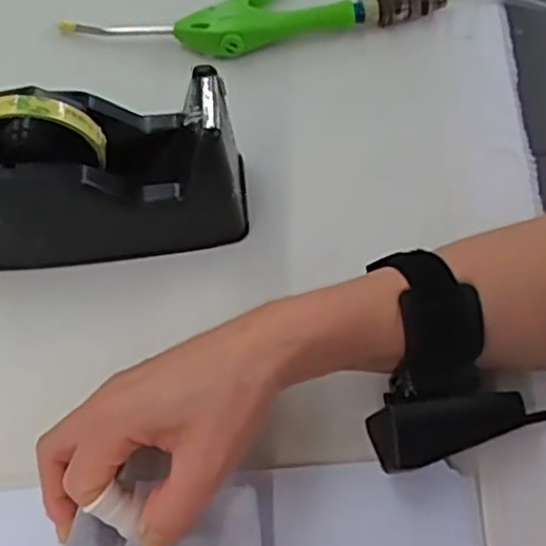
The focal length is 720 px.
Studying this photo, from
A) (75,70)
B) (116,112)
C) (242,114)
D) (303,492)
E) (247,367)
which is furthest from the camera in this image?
(75,70)

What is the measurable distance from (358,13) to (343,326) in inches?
10.77

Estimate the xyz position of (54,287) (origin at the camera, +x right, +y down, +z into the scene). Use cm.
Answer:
(-13.2, 0.9, 42.9)

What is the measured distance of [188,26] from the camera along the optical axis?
498mm

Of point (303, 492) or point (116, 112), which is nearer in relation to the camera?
point (303, 492)

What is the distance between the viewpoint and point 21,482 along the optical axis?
0.375 meters

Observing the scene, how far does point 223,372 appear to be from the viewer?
1.057 ft

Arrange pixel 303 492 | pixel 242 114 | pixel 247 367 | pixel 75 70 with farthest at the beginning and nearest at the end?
1. pixel 75 70
2. pixel 242 114
3. pixel 303 492
4. pixel 247 367

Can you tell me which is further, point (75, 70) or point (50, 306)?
point (75, 70)

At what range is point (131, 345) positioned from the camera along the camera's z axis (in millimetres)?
408

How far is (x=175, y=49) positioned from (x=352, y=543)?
35.2cm

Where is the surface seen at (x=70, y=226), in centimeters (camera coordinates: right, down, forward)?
(-11.7, -2.7, 40.7)

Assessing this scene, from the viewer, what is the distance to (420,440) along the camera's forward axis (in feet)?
1.142

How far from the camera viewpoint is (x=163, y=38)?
20.16 inches

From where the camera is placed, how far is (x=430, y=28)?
51.5cm

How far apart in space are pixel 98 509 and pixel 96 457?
2.9 cm

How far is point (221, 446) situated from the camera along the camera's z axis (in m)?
0.309

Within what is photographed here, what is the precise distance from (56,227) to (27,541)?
168 millimetres

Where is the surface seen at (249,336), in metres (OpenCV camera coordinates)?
(-0.011, 0.029, 0.333)

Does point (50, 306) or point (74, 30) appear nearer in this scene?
point (50, 306)

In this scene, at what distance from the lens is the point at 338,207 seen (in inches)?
19.74

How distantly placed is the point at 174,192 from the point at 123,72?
190 millimetres

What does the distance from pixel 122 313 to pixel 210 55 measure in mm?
205
